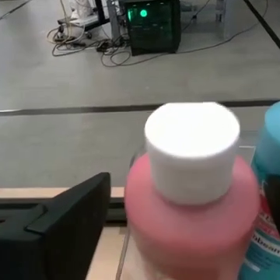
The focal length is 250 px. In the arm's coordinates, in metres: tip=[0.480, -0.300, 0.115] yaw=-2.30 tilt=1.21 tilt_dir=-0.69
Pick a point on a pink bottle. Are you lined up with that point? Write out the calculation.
Pink bottle: pixel (190, 204)
Where the gripper would land, going straight down: (190, 184)
Gap right in the image ≈ 0.000 m
Gap up in the image ≈ -0.023 m
Image right, in the arm's axes = (cos(yaw), sin(yaw)) = (cos(-2.30), sin(-2.30)) = (-0.666, -0.746)
Image up, in the arm's axes = (-sin(yaw), cos(yaw)) = (0.746, -0.666)
Move = gap right × image right + gap up × image up = 0.000 × (-0.666, -0.746) + (-0.023) × (0.746, -0.666) = (-0.017, 0.015) m
Goal = tip + move = (0.480, -0.300) + (-0.017, 0.015) = (0.463, -0.285) m
Distance to move = √((-0.017)² + 0.015²) = 0.023 m
Lined up (within 0.02 m)? 0.023 ≥ 0.02, so no
